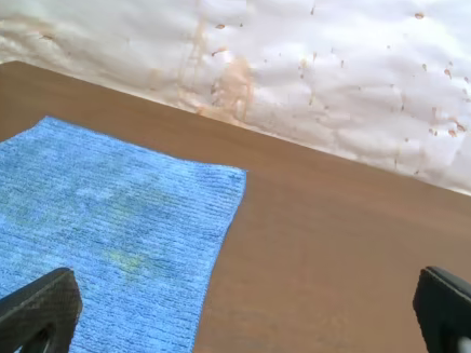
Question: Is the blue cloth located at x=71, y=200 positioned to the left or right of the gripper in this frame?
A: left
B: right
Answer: A

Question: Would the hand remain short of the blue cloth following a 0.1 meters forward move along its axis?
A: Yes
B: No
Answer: A

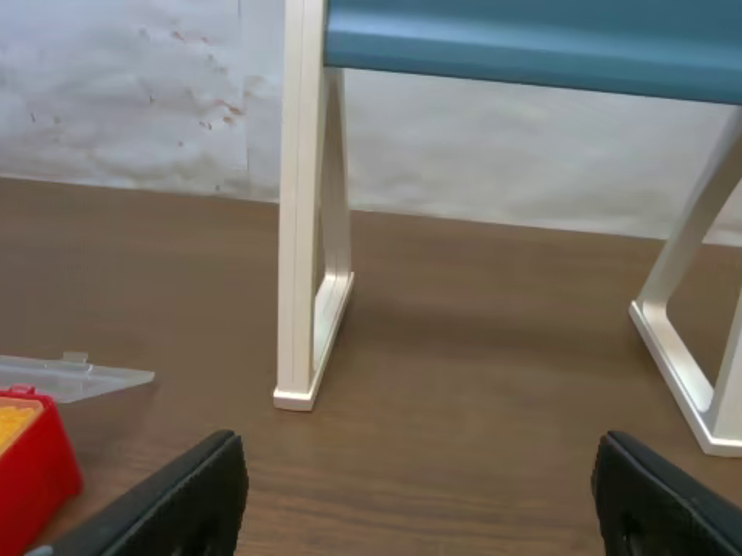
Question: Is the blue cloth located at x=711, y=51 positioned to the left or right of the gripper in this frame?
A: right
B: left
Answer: A

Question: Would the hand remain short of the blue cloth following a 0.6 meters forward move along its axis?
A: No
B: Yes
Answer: A

